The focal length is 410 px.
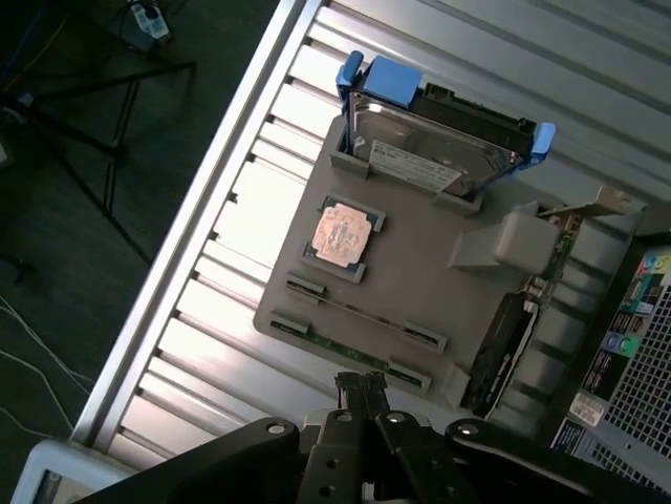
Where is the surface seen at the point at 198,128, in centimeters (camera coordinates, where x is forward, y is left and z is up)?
(123.2, 40.6, 38.5)

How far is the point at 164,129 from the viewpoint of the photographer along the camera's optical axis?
1.240 m

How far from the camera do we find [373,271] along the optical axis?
36.2 cm

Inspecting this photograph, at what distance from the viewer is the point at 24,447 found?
50.59 inches

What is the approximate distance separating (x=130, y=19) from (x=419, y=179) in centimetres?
131.2

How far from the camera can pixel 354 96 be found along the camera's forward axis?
222 millimetres

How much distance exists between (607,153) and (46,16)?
1623mm

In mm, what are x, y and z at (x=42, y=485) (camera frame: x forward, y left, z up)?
(352, 251, -196)

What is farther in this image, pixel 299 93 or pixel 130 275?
pixel 130 275

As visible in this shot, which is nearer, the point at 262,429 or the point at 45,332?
the point at 262,429

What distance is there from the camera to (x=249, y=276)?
377mm

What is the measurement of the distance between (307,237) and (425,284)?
0.110 meters

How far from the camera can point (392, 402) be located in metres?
0.365

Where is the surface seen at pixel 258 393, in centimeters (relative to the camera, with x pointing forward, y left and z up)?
(37.3, 6.9, -12.3)

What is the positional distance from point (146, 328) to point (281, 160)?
0.653 ft

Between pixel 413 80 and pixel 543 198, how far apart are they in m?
0.209

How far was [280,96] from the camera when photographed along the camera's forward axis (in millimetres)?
377

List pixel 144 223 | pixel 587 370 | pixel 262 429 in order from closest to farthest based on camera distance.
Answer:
pixel 262 429 → pixel 587 370 → pixel 144 223

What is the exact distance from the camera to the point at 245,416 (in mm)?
373

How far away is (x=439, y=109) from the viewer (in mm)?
217

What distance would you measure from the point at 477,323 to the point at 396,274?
82 mm

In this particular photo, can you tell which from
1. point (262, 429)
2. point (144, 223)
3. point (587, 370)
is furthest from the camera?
point (144, 223)

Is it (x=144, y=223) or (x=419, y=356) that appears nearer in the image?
(x=419, y=356)
